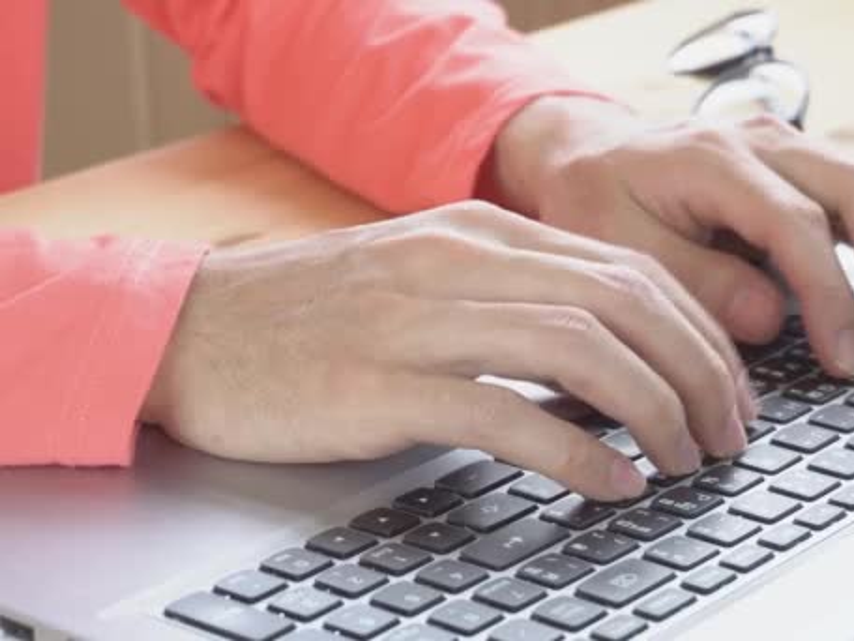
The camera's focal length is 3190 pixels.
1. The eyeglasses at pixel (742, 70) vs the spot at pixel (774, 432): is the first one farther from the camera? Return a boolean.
true
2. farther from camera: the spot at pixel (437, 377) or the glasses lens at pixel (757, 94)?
glasses lens at pixel (757, 94)
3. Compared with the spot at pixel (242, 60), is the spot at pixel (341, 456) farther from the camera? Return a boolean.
false
